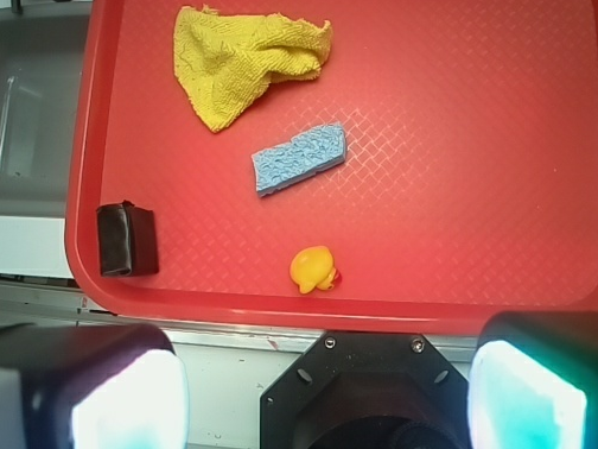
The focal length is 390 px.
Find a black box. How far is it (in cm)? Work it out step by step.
Pixel: (128, 238)
Edge pixels: (124, 202), (129, 276)
Span in the image = sqrt((129 - 124)^2 + (276 - 202)^2) = 74 px
Actual span: about 5.6 cm
Depth = focal length * actual span / span in the image = 390 * 5.6 / 74 = 29.5 cm
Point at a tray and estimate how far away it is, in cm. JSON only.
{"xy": [488, 156], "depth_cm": 31.6}
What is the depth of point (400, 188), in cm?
31.5
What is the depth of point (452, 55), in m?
0.324
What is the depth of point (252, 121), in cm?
32.2
